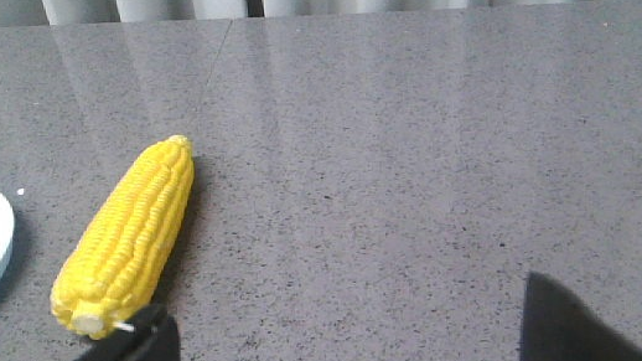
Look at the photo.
Q: From this view, does the corn appear narrower than 2cm?
A: No
Q: Which horizontal direction should the corn be moved so that it is in the centre of the image, not off to one side?
A: Right
